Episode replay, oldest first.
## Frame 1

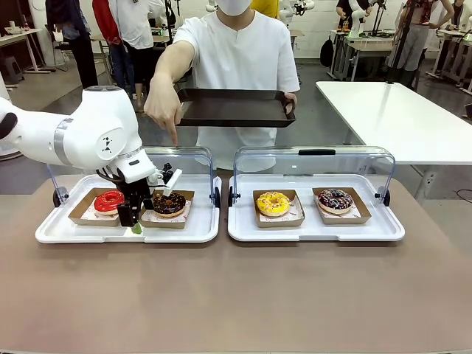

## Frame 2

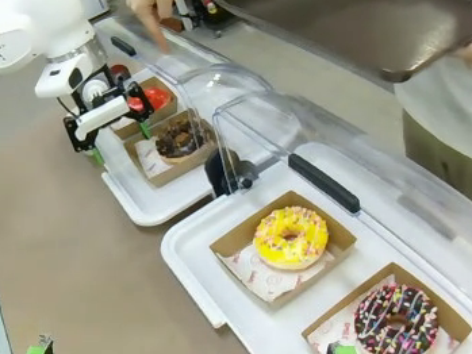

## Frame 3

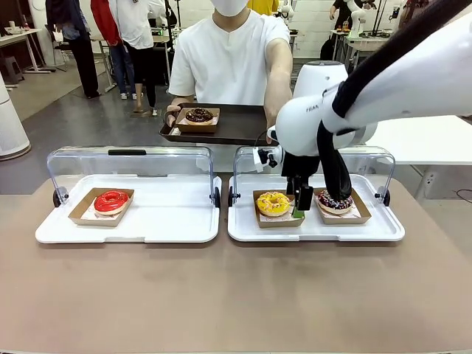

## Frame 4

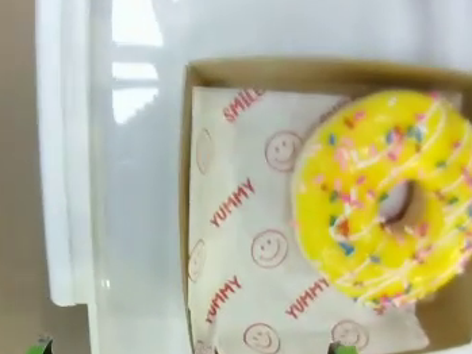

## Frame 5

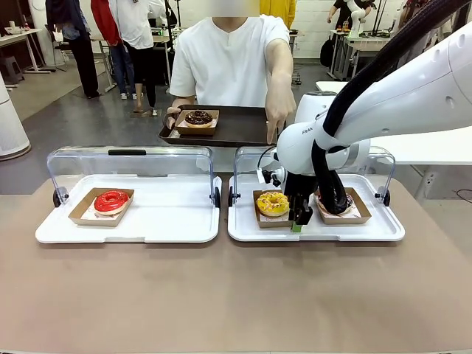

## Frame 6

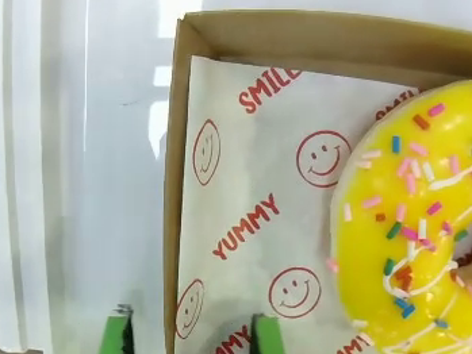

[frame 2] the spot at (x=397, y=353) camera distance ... 465 millimetres
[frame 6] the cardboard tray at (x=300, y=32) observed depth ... 122 millimetres
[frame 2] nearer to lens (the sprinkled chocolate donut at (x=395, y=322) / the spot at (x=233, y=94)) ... The sprinkled chocolate donut at (x=395, y=322)
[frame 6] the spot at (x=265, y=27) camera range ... 118 millimetres
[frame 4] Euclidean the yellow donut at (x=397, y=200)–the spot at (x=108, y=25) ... 141 millimetres
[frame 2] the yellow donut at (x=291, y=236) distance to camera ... 621 millimetres
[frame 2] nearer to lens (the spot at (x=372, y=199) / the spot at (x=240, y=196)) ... The spot at (x=372, y=199)
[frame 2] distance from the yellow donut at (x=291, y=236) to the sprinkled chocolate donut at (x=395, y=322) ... 183 millimetres
